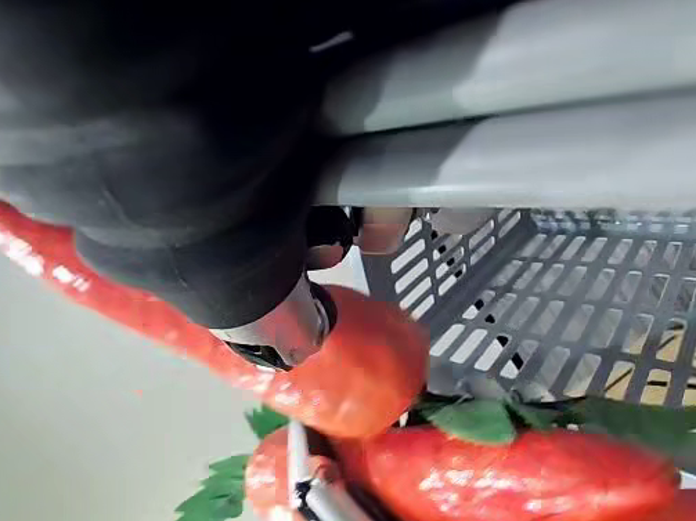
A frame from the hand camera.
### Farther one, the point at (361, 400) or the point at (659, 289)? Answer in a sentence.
That's the point at (659, 289).

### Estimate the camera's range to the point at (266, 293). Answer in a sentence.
Its depth is about 7.8 centimeters.

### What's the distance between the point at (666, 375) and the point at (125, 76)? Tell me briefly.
Close to 28.5 centimeters.

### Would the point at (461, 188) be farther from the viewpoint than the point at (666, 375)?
no

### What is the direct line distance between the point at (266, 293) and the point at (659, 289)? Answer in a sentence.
They're about 29.7 centimeters apart.

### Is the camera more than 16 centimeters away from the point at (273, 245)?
no

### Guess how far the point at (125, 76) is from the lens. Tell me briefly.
Around 4.3 centimeters.

